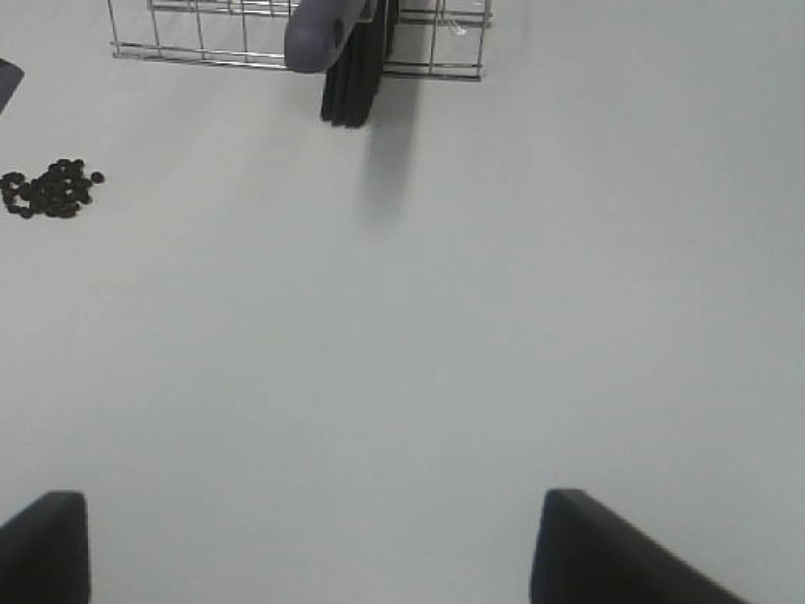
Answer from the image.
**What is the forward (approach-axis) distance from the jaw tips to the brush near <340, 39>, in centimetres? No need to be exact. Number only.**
34

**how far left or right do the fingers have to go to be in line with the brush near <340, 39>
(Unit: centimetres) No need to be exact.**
2 right

